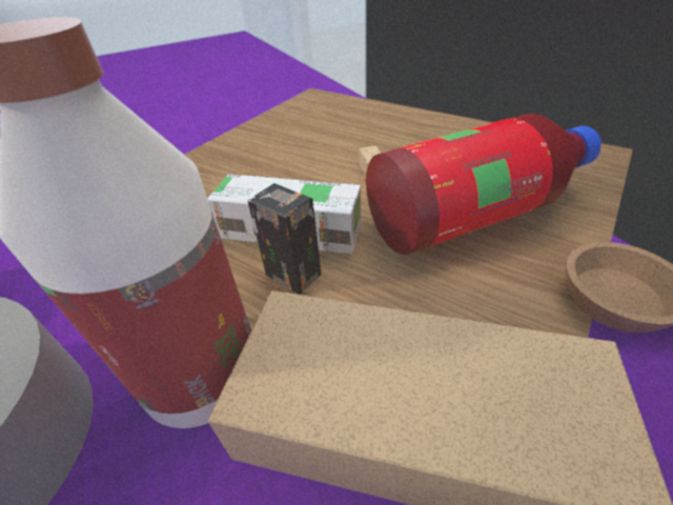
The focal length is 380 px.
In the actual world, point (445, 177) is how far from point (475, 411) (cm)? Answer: 13.4 cm
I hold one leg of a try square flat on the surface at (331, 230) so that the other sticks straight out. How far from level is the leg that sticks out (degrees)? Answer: 0 degrees
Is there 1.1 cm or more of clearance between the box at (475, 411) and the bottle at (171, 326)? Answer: no
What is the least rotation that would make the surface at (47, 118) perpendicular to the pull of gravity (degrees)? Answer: 62 degrees
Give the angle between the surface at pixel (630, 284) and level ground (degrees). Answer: 0 degrees
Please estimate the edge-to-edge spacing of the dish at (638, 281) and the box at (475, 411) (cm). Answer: 4.1 cm
